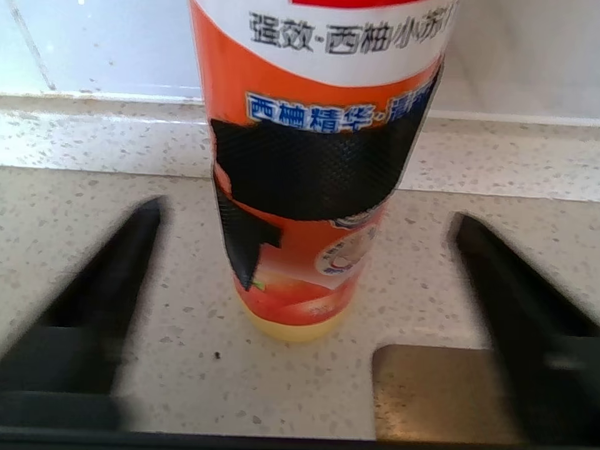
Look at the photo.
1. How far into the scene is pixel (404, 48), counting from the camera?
74 millimeters or so.
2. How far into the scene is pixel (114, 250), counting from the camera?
95 millimeters or so.
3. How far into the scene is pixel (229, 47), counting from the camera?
76 millimeters or so.
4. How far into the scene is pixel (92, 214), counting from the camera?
214 millimeters or so.
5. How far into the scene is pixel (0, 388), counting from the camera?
59 millimeters or so.
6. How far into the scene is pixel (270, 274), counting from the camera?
127 millimeters or so.
